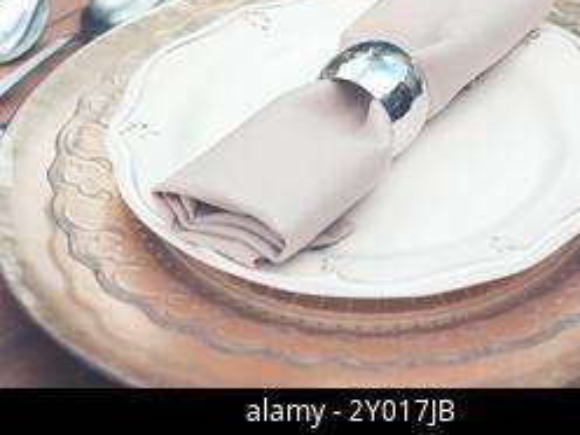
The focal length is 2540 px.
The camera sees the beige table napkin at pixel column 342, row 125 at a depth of 102 centimeters.
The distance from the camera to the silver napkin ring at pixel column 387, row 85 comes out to 104 centimeters.
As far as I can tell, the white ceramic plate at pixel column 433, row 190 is 103 centimeters from the camera.
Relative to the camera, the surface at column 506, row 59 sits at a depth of 111 centimeters.
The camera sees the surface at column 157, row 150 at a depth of 104 centimeters.
